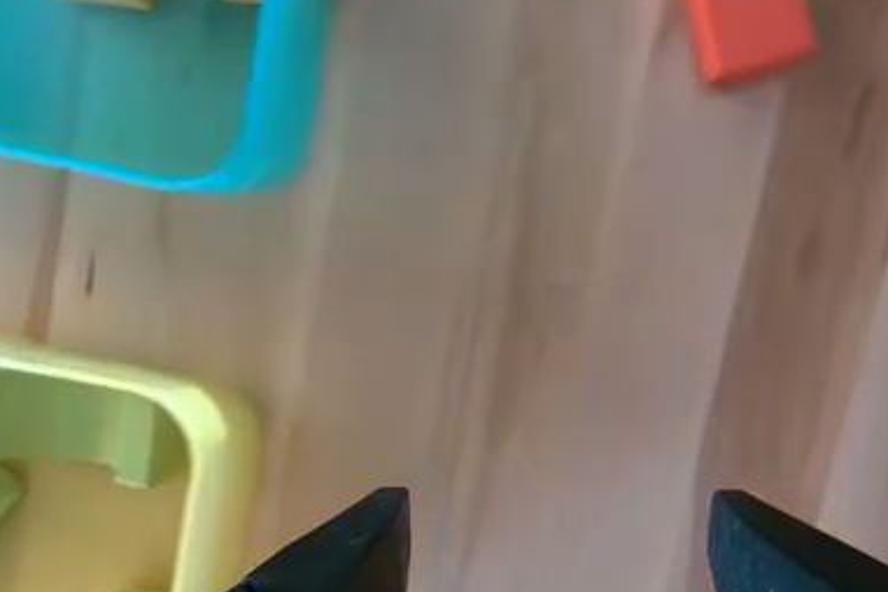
**Question:** Given the gripper's current pointing direction, how far ahead of the fingertips is the orange block seen at (x=749, y=8)?
**Answer:** 147 millimetres

**Question:** How far ahead, along the approach direction, is the teal bin seen at (x=159, y=99) from the gripper fingers?
**Answer:** 164 millimetres

**Question:** State whether the orange block seen at (x=749, y=8) appears left or right of the gripper.
**Answer:** Right

**Question:** On the wrist camera, does the arm need to shift up or down to be pointed dead at the orange block seen at (x=749, y=8)?
**Answer:** Up

**Question:** Up-down offset from the TCP line to the teal bin seen at (x=159, y=99), per the wrist camera?
**Answer:** Up by 63 millimetres

**Question:** Which side would I find the teal bin seen at (x=159, y=99) on relative to my fingers, left or right?
**Answer:** Left

